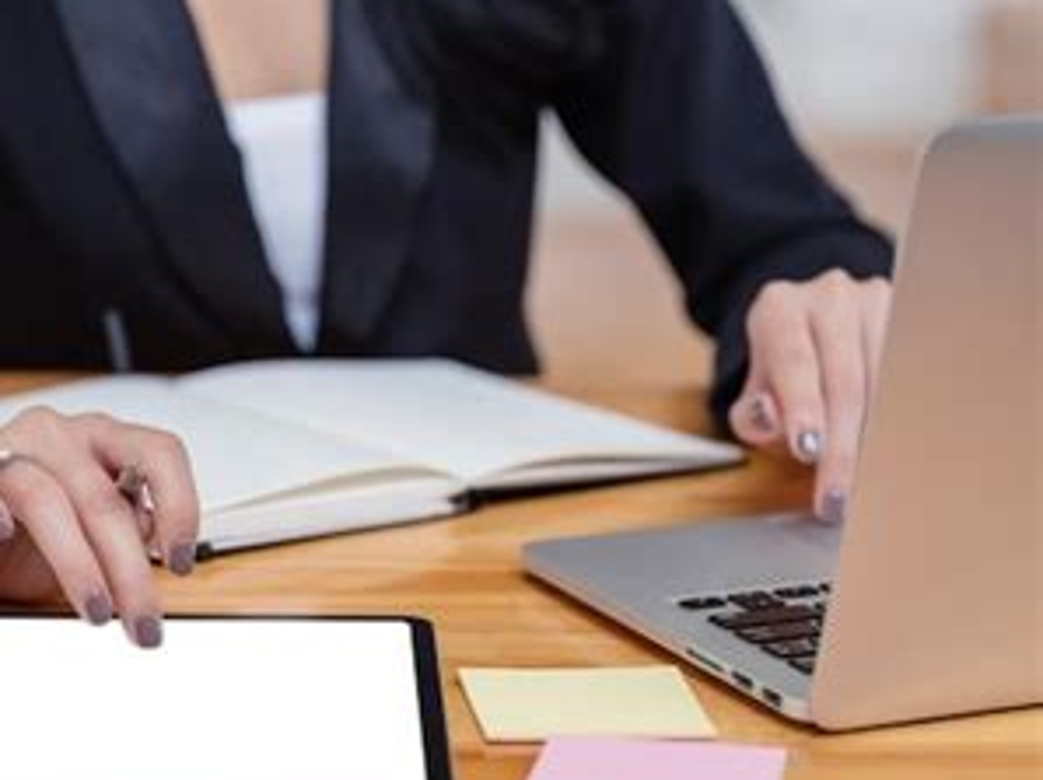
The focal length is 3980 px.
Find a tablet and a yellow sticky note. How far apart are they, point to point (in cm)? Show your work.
Tablet: pixel (19, 725), depth: about 118.9 cm
Yellow sticky note: pixel (582, 704), depth: about 122.2 cm
Gap across the image: about 17.2 cm
Depth gap = 122.2 - 118.9 = 3.3 cm
Distance = sqrt(gap across the image^2 + depth gap^2) = sqrt(17.2^2 + 3.3^2) = 17.5 cm
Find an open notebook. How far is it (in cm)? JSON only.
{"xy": [358, 438], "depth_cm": 148.1}
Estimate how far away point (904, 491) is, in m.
1.146
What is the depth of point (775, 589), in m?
1.318
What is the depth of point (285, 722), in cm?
119.4
